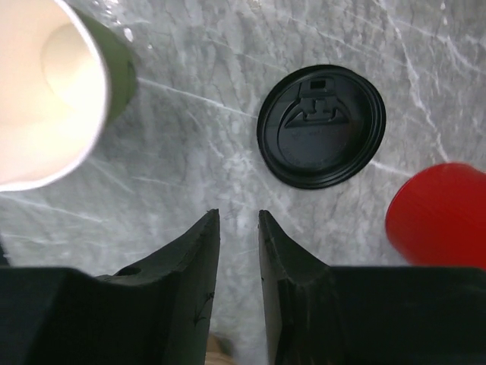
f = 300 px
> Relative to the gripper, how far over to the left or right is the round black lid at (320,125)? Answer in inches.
right: 2.3in
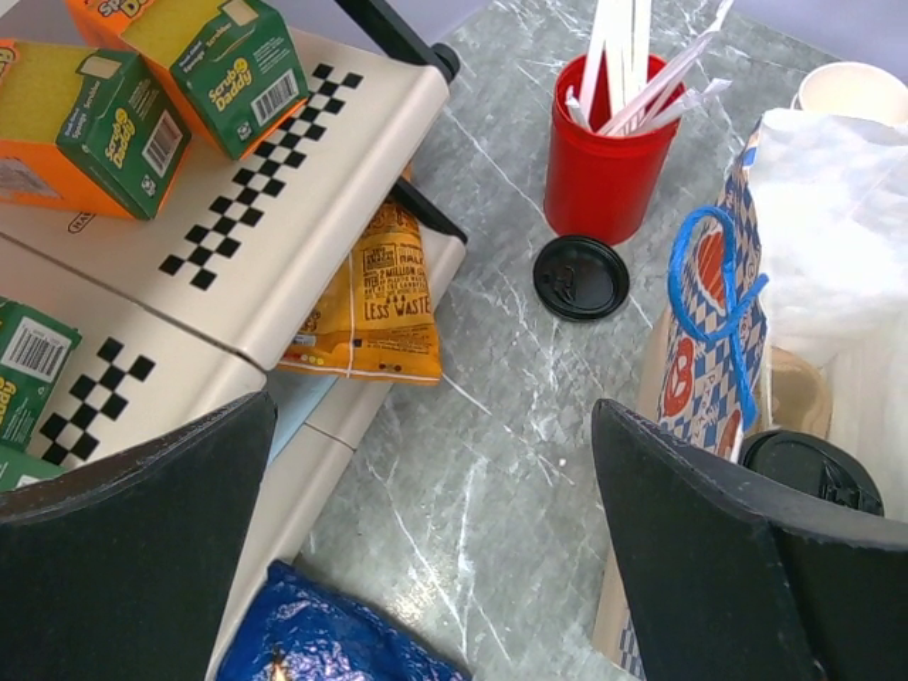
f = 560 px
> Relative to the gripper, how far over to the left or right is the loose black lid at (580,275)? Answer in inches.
right: 5.0in
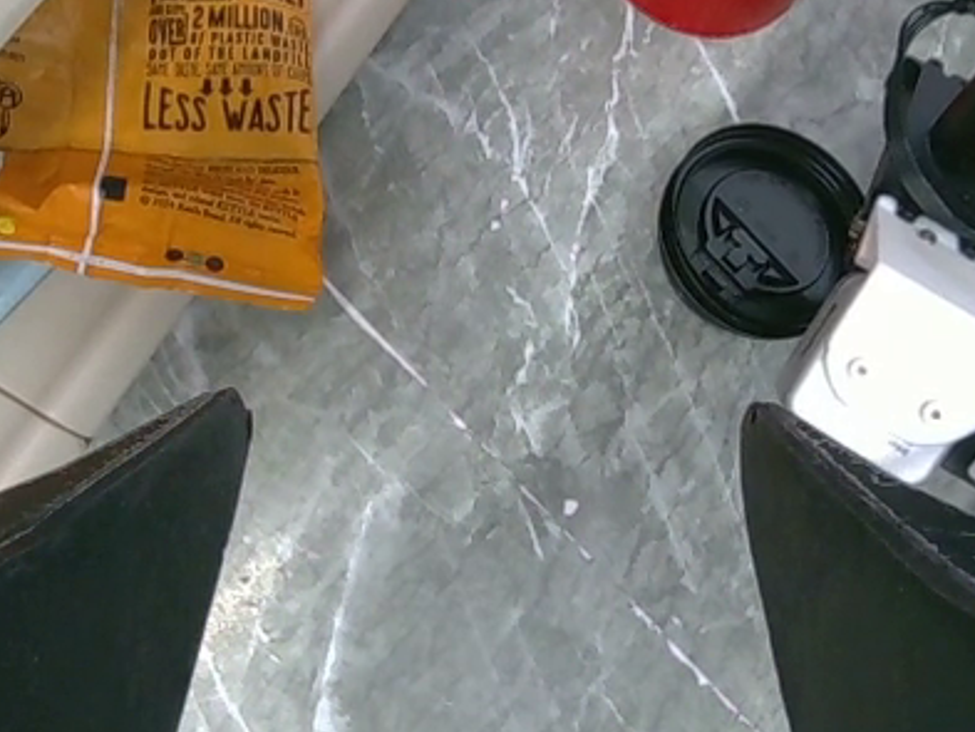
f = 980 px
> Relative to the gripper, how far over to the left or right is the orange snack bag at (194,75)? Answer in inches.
left: 4.6in
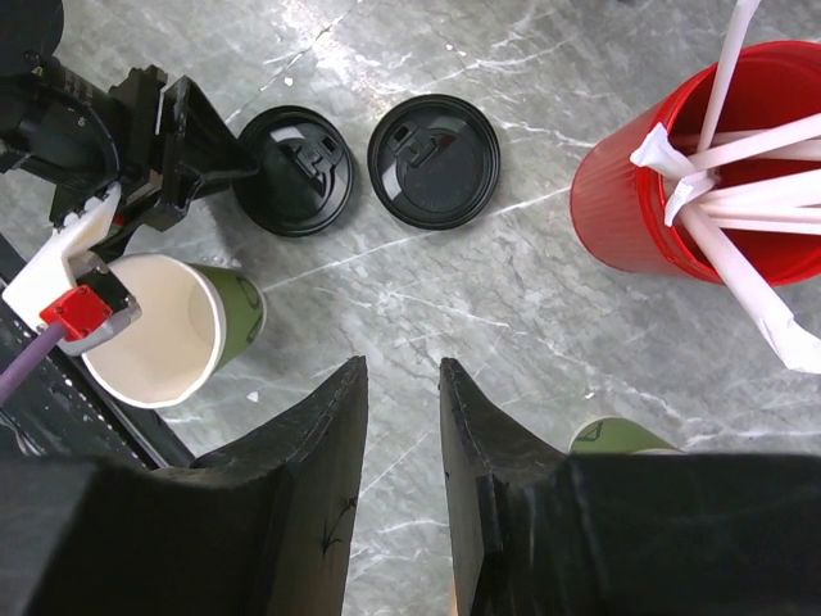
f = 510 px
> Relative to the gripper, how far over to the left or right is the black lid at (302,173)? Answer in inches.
left: 3.3in
